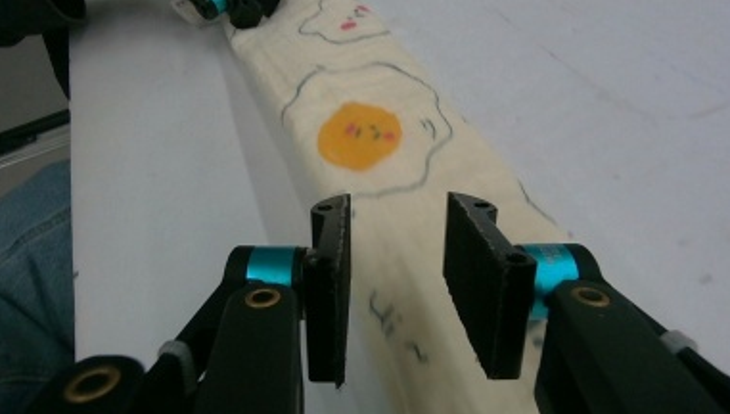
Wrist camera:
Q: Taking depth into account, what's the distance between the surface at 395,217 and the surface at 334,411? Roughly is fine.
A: Looks like 8 cm.
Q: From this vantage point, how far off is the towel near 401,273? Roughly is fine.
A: The camera is 16 cm from the towel near 401,273.
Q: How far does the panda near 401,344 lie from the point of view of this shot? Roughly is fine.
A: There isn't a panda in this view.
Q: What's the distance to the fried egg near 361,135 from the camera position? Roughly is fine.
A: Estimated at 20 cm.
